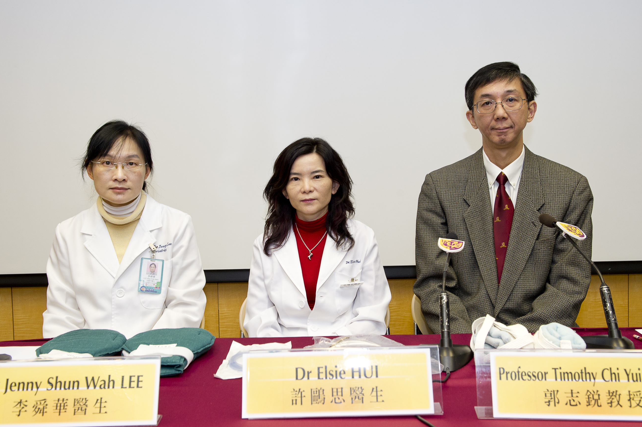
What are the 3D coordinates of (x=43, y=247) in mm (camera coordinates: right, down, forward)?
(-1617, 200, 2689)

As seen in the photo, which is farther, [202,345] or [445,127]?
[445,127]

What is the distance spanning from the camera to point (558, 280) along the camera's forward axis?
1852mm

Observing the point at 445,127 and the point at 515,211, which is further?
the point at 445,127

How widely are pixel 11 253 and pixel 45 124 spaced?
0.78m

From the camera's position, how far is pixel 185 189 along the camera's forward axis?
8.92 ft

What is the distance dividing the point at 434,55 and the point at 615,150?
1.22 metres

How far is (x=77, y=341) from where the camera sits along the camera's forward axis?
48.3 inches

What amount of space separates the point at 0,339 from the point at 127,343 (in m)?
2.09

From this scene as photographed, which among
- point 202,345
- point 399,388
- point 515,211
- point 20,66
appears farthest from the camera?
point 20,66

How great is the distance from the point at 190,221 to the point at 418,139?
1444mm

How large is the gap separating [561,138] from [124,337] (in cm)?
257

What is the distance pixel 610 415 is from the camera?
0.90m

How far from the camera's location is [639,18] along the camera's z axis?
2.66 m

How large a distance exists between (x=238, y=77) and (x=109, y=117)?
2.55 ft

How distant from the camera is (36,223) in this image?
2687 millimetres

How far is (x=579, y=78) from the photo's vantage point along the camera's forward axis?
105 inches

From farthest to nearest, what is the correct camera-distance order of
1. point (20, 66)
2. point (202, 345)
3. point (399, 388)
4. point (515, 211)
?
point (20, 66), point (515, 211), point (202, 345), point (399, 388)

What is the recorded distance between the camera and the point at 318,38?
8.67 feet

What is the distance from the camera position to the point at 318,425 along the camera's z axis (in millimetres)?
897

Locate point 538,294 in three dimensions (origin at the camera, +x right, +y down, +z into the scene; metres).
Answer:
(0.89, 0.33, 1.89)

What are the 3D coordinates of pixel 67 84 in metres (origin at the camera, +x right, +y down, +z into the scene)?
(-1.45, -0.74, 2.60)

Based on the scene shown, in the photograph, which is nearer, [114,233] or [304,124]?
[114,233]
